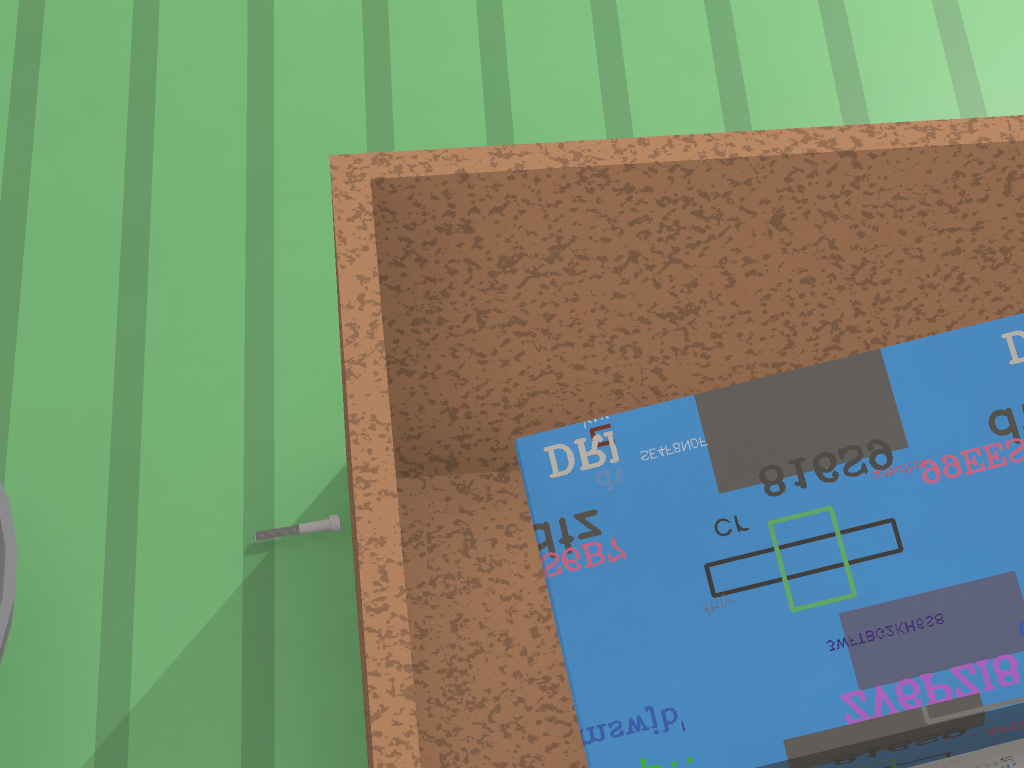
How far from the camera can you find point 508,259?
0.770 m

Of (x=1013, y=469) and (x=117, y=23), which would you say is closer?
(x=1013, y=469)

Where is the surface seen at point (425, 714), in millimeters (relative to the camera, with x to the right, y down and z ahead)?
(-23, 89, 772)

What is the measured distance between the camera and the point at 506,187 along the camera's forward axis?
0.751 meters

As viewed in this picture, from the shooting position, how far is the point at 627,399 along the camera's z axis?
0.815 metres

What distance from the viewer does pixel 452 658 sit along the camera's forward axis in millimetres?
785

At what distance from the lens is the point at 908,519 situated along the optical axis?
688mm

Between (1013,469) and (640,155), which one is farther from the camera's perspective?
(640,155)

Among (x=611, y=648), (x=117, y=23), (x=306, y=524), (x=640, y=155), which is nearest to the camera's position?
(x=611, y=648)

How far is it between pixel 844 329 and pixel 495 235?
107 mm

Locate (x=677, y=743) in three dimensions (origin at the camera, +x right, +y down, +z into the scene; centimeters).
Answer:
(3.9, 8.4, 67.4)

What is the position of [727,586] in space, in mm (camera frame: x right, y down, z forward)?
(51, 48, 687)

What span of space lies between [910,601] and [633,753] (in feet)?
0.245

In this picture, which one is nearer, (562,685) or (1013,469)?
(1013,469)

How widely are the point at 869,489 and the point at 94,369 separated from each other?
0.898 ft

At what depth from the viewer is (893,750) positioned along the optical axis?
2.237ft

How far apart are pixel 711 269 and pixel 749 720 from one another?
15.3 centimetres

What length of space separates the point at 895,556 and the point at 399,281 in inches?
6.49

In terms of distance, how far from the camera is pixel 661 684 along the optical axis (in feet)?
2.232

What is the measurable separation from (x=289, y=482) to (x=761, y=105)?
0.221 m

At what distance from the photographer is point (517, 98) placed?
0.949m

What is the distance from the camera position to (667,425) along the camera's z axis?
70.5 cm

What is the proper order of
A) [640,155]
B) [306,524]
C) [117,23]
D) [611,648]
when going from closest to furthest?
[611,648] < [640,155] < [306,524] < [117,23]
